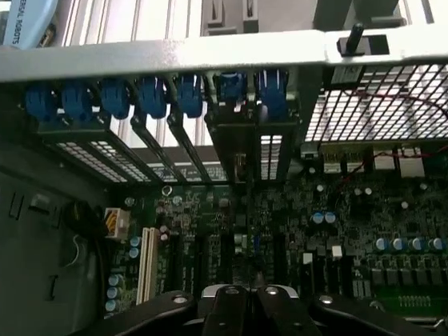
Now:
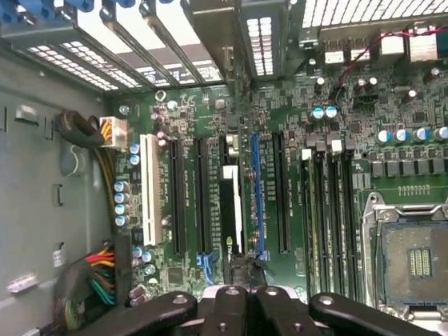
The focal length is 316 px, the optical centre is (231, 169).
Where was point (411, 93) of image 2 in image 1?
[404, 204]
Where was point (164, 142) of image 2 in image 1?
[166, 236]
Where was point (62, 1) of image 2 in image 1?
[98, 108]
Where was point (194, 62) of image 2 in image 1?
[204, 162]
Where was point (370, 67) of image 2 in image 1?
[364, 178]
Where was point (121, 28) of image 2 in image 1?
[147, 133]
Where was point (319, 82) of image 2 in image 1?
[318, 188]
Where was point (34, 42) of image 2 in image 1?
[64, 139]
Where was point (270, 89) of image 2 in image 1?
[272, 191]
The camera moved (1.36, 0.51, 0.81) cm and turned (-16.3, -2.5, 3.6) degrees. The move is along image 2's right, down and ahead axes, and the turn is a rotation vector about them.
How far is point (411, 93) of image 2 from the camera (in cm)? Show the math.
Match in image 1: (404, 204)
Lens distortion: small
With the camera's turn undone = (404, 204) rotated by (16.3, 2.5, -3.6) degrees = (424, 101)
Parallax in x = 424 - 411 = 13 px
Pixels from centre = 424 - 231 = 193 px
Depth = (focal length × move right - pixels from centre × move ahead) / parallax = (316 × 1.36 - 193 × 0.81) / 13 = (429.76 - 156.33) / 13 = 273.43 / 13 = 21.0 cm
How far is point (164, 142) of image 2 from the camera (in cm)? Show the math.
Match in image 1: (166, 236)
Lens distortion: small
With the camera's turn undone = (166, 236) rotated by (16.3, 2.5, -3.6) degrees = (183, 148)
Parallax in x = 183 - 164 = 19 px
Pixels from centre = 183 - 231 = -48 px
Depth = (focal length × move right - pixels from centre × move ahead) / parallax = (316 × 1.36 - (-48) × 0.81) / 19 = (429.76 - (-38.88)) / 19 = 468.64 / 19 = 24.7 cm
